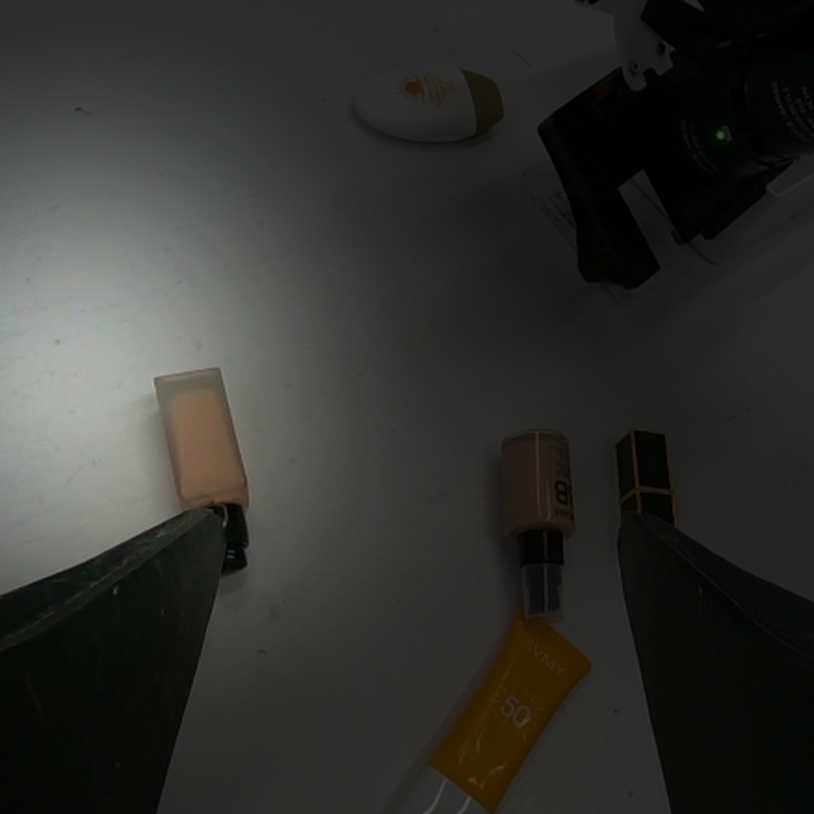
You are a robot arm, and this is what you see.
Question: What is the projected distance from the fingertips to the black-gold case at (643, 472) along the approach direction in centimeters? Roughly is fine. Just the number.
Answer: 16

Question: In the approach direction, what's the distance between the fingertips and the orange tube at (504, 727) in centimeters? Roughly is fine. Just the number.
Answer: 3

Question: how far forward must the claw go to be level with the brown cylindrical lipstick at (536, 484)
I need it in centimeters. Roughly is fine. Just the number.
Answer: 14

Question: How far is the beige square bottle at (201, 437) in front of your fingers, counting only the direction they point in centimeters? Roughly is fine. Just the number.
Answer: 14

